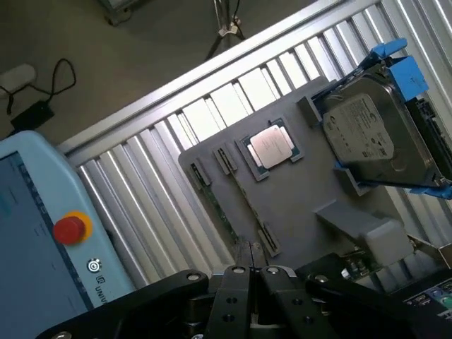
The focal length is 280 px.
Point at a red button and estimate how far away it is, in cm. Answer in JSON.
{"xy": [69, 229], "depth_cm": 29.6}
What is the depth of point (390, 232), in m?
0.204
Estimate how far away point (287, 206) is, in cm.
34.3
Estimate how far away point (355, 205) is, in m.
0.342
